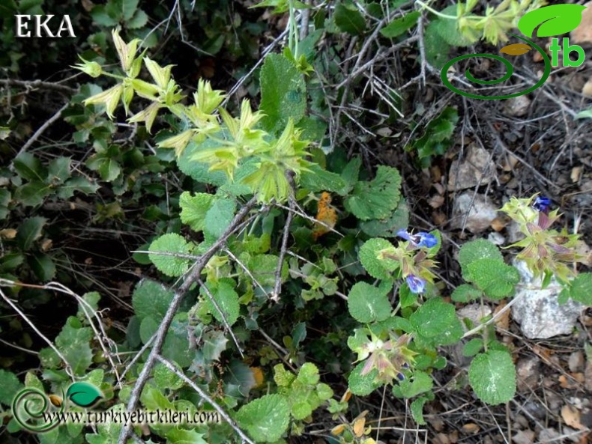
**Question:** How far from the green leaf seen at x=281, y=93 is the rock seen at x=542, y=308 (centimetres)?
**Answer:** 32.1 centimeters

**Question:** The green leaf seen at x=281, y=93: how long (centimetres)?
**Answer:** 6.2 centimeters

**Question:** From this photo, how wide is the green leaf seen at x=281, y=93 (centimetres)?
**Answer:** 3.7 centimeters

